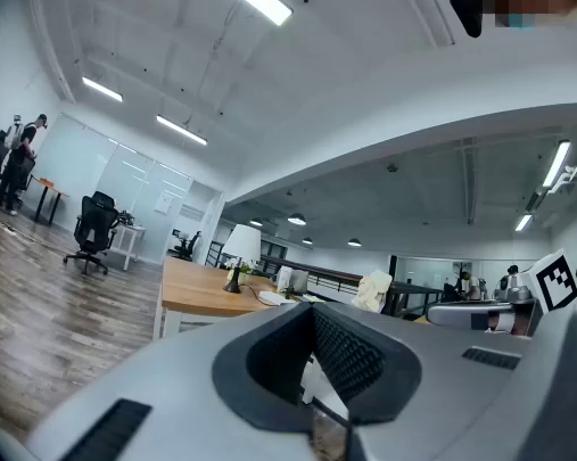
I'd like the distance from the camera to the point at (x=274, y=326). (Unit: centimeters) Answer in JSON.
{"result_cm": 7.8}

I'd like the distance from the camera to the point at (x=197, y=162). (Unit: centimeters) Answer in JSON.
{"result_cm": 419.9}

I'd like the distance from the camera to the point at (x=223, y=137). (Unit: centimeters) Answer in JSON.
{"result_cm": 414.0}

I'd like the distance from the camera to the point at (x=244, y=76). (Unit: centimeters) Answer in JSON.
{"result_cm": 239.6}

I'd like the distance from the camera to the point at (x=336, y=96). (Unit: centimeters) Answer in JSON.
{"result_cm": 209.0}

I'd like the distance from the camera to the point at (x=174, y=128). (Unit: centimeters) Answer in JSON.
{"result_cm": 292.2}

